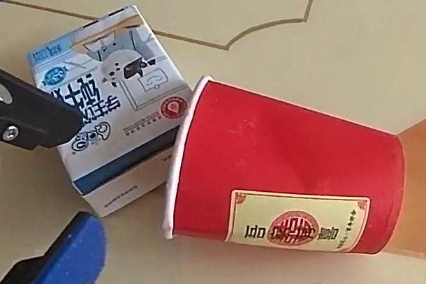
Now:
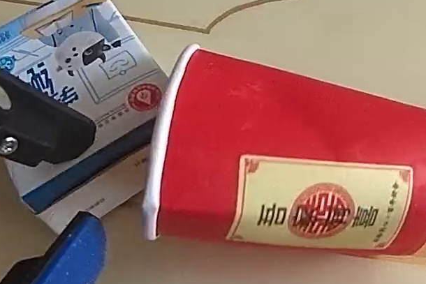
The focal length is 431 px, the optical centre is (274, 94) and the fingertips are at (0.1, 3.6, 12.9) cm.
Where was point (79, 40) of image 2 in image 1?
[121, 57]
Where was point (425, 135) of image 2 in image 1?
[385, 168]
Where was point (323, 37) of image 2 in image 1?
[326, 58]
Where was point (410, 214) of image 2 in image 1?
[366, 232]
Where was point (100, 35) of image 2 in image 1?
[138, 54]
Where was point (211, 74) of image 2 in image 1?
[217, 107]
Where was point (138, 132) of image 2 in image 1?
[166, 136]
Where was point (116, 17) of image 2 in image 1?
[151, 39]
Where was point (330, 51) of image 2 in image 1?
[332, 72]
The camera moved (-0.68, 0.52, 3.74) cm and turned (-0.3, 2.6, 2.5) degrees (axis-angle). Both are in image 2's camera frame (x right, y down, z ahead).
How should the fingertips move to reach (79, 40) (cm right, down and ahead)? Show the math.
In image 1: (121, 57)
Lens distortion: too large to triangulate
Depth ≈ 15.1 cm
Right of the camera ≈ -7.4 cm
Down from the camera ≈ -2.1 cm
Offset = (right, down, depth) - fingertips = (-7.4, -2.1, 15.1) - (0.1, 3.6, 12.9) = (-7.5, -5.7, 2.2) cm
Between the fingers? no
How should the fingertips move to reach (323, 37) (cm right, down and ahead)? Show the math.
In image 1: (326, 58)
Lens distortion: small
Corrected for the turn = (326, 58) rotated by (0.3, -2.6, -2.5) degrees = (305, 54)
Shift in x = 305 - 323 = -18 px
Pixels from centre = 305 - 274 = 31 px
Depth = (focal length * move right - pixels from centre * move ahead) / shift = (431 * (-0.68) - 31 * 3.74) / (-18) = (-293.08 - 115.94) / (-18) = -409.02 / (-18) = 22.7 cm
Right of the camera = (x - centre x) * depth / focal length = (323 - 274) * 22.7 / 431 = 2.6 cm
Down from the camera = (y - centre y) * depth / focal length = (37 - 94) * 22.7 / 431 = -3.0 cm
Offset = (right, down, depth) - fingertips = (2.6, -3.0, 22.7) - (0.1, 3.6, 12.9) = (2.5, -6.6, 9.8) cm
Between the fingers? no
